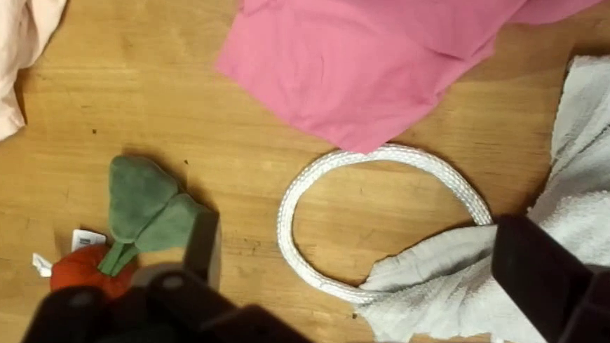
Query: Give me the depth of the spot at pixel (36, 281). Tell me briefly.
Result: Approximately 564 mm.
Query: Which one is closer up, the spot at pixel (370, 74) or the spot at pixel (158, 78)? Tell me briefly.
Result: The spot at pixel (370, 74) sits closer.
Query: Give me the depth of the spot at pixel (233, 291). Tell me briefly.
Result: 513 mm from the camera.
Query: Straight-line distance, the spot at pixel (158, 78) to the spot at pixel (233, 291)? Tell me briefly.
Result: It comes to 222 mm.
Query: If I'm looking through this camera, how far away is the spot at pixel (357, 178)? Tell me briefly.
Result: I'd estimate 436 mm.
Query: Find the distance between the spot at pixel (18, 123) and the camera. Tell me briefly.
Result: The spot at pixel (18, 123) sits about 466 mm away.
